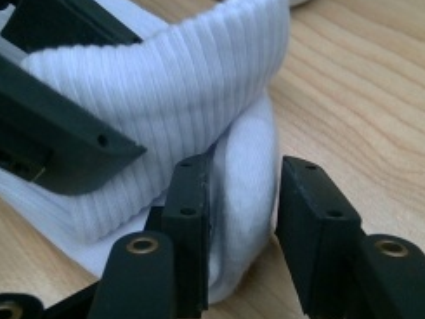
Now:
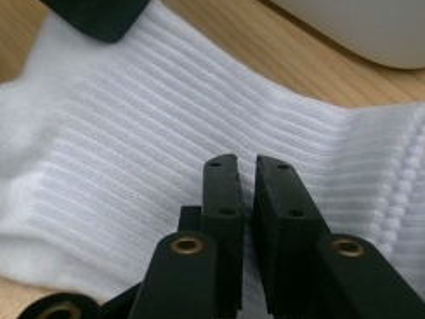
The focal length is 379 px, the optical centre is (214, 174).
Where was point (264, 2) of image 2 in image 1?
out of view
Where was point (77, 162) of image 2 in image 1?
out of view
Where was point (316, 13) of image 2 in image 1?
out of view
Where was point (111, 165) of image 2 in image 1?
hidden
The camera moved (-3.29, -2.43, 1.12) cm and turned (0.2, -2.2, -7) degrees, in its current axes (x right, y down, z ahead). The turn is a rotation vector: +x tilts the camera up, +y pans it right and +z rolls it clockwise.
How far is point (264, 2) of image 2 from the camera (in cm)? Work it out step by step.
In image 1: out of view, so can't triangulate
Estimated depth ≈ 17.3 cm
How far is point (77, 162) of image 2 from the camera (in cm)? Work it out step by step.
In image 1: out of view, so can't triangulate
Estimated depth ≈ 10.4 cm
